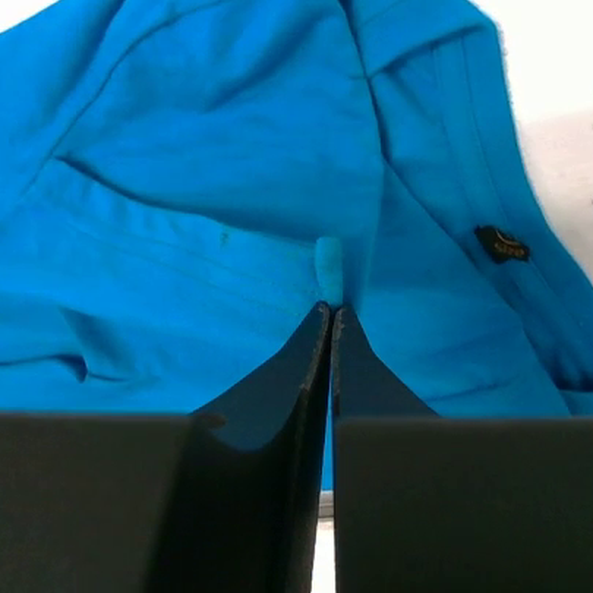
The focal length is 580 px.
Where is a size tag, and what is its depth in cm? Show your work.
Position in the image: (501, 246)
Endpoints: (474, 232), (525, 261)
Span in the image = sqrt((525 - 474)^2 + (261 - 232)^2) = 59 px
Physical span ≈ 2.1 cm
Depth = focal length * physical span / span in the image = 580 * 2.1 / 59 = 20.6 cm
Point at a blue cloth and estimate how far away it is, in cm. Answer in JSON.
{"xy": [255, 126], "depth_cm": 21.2}
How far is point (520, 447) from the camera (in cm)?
3.2
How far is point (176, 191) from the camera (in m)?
0.224
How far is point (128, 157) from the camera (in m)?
0.223
